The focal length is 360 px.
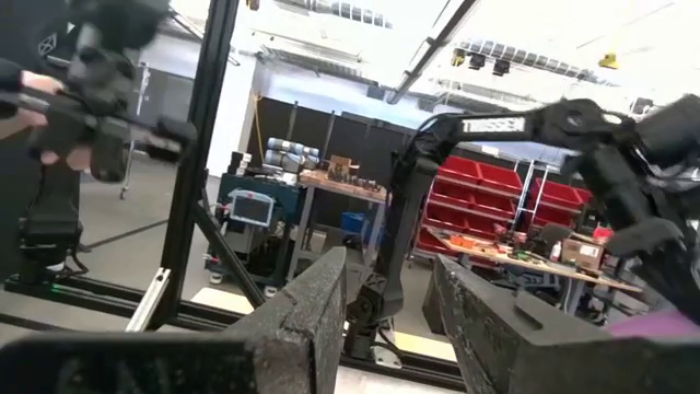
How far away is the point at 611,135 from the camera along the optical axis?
41.6 cm

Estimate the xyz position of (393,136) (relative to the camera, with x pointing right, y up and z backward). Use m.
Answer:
(0.518, 0.777, -4.407)

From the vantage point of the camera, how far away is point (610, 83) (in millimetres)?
3918

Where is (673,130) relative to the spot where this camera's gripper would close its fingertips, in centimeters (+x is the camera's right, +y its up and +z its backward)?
(33.6, 9.2, -26.8)

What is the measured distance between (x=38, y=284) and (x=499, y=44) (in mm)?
4327

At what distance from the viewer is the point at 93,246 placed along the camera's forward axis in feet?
9.001

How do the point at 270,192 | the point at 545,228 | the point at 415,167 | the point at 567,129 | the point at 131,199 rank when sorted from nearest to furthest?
the point at 567,129
the point at 415,167
the point at 270,192
the point at 545,228
the point at 131,199

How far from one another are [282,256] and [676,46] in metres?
3.959

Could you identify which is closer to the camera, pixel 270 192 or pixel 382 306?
pixel 382 306

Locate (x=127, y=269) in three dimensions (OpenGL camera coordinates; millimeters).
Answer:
(-1618, -512, -2532)

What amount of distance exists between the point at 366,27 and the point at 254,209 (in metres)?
2.706

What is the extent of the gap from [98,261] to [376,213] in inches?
84.76

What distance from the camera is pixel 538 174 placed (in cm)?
422.3

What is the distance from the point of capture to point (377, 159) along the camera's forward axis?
440.0 centimetres

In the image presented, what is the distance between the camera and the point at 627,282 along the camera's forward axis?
2988 mm

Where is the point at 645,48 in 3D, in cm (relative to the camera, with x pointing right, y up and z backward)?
(278.9, 142.2, -331.9)

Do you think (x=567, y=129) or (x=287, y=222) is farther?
(x=287, y=222)

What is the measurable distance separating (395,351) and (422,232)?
3.314m

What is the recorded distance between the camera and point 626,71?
368.3 centimetres

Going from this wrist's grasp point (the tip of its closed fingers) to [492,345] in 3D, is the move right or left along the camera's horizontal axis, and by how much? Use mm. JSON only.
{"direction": "right", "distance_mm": 17}

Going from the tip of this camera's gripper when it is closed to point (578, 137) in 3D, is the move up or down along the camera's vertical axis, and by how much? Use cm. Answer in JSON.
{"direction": "up", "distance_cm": 9.5}

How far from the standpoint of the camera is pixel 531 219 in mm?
4135

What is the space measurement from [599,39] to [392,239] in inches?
158.26

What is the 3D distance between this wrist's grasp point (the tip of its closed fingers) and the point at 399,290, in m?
0.558

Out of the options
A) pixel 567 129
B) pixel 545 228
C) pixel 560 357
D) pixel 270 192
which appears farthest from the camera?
pixel 545 228

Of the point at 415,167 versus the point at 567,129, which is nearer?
the point at 567,129

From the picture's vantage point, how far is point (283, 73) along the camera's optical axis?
4859mm
